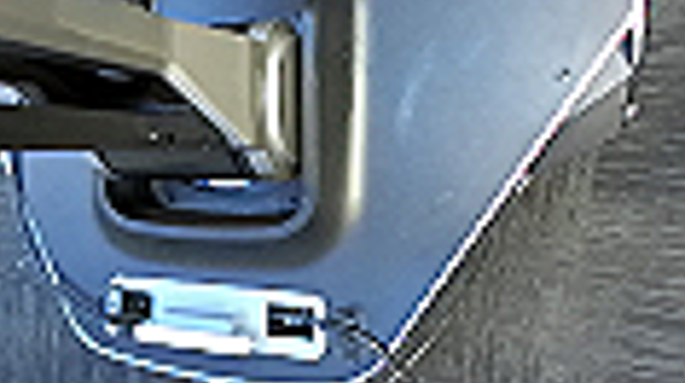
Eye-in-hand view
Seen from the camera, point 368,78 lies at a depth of 42.6 cm.
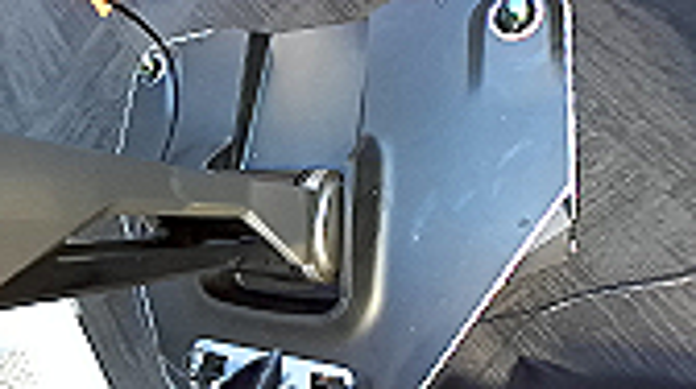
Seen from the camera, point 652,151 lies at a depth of 50.8 cm.
